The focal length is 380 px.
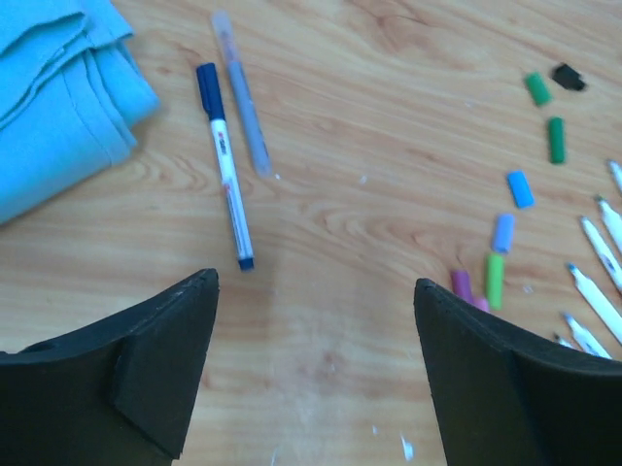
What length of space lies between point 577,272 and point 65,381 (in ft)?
1.212

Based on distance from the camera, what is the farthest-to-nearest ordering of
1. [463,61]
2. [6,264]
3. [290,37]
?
[463,61] > [290,37] > [6,264]

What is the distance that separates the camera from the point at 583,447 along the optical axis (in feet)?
0.186

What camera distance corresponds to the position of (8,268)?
0.208 metres

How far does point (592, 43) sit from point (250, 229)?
0.404m

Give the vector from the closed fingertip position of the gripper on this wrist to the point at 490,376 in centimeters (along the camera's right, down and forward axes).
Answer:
(3.8, 1.1, -6.9)

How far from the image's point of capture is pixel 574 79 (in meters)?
0.354

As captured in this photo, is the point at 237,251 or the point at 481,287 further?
the point at 481,287

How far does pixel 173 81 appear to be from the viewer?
253mm

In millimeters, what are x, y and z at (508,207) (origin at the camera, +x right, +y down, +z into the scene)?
(162, -25, 318)

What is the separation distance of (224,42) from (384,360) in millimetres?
251

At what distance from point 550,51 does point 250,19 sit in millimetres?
292

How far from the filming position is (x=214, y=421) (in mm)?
226

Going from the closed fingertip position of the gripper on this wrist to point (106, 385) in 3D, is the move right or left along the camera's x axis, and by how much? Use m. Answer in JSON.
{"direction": "left", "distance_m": 0.039}

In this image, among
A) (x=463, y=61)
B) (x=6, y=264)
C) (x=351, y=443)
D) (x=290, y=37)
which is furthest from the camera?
(x=463, y=61)

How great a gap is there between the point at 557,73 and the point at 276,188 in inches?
11.68

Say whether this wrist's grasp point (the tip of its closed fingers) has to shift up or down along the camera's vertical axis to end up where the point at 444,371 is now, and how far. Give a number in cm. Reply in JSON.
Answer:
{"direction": "down", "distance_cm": 2.1}

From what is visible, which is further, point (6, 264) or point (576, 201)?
point (576, 201)

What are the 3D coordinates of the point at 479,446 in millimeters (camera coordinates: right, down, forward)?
(37, 48, 85)

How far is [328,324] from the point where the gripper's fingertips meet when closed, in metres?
0.115

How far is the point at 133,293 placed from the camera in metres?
0.224

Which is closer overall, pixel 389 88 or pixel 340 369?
pixel 340 369

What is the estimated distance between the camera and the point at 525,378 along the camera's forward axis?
6.7 cm

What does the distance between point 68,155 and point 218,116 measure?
3.58 inches

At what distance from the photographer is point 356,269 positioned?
269mm

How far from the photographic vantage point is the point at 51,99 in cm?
19.4

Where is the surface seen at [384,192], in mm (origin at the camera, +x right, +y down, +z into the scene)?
(51, -33, 286)
